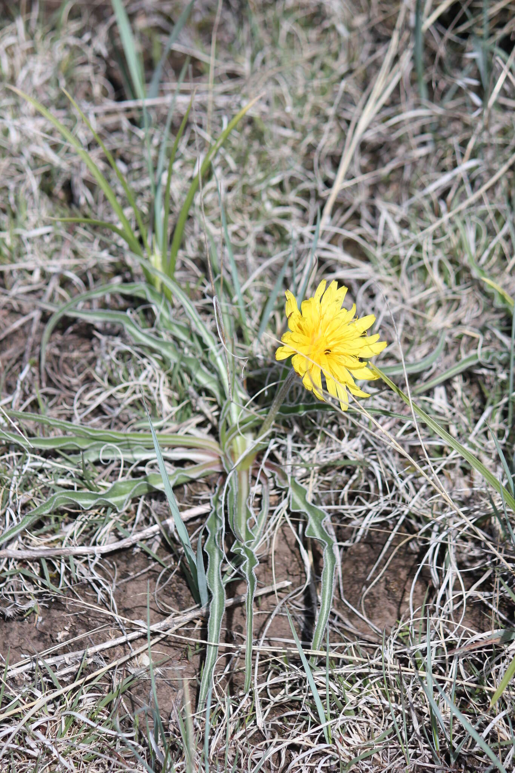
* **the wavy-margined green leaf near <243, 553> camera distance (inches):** 11
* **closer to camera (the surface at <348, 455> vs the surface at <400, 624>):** surface at <400, 624>
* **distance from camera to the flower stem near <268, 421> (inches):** 12
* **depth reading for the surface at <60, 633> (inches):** 11
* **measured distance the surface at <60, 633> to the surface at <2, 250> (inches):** 8
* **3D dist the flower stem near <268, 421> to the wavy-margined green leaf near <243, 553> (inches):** 2
